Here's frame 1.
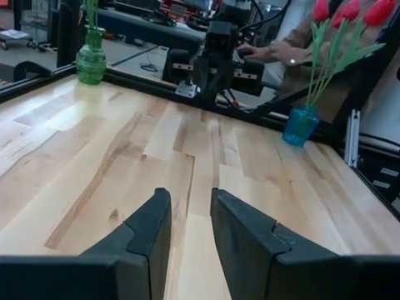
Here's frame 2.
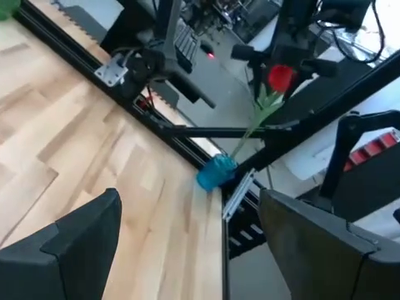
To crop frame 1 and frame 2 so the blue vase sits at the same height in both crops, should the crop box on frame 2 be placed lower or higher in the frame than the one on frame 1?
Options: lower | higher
lower
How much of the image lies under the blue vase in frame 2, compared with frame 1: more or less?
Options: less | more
less
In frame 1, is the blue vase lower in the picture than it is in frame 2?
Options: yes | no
no
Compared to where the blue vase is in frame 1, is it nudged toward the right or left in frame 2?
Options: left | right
left
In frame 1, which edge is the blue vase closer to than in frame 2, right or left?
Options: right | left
right
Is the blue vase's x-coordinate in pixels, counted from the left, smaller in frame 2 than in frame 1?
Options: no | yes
yes
